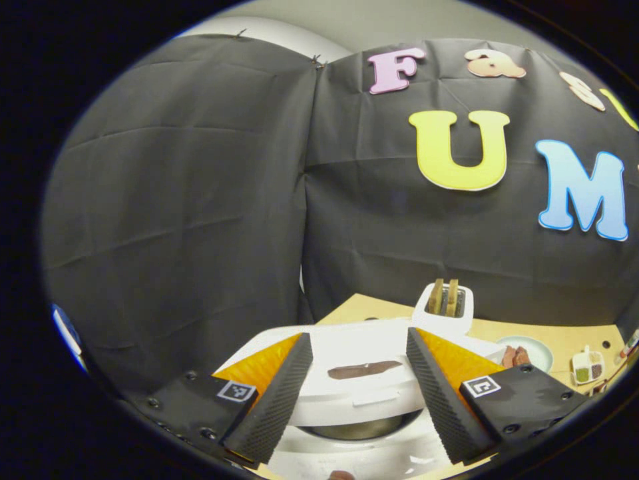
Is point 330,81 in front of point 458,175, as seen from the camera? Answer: nope
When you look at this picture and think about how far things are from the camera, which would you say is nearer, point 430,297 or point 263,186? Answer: point 430,297
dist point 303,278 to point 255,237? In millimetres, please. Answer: 395
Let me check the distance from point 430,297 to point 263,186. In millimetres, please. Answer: 734
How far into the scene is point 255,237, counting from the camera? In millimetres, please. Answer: 822
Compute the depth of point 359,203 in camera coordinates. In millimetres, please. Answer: 790
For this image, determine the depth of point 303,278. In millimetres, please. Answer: 1087
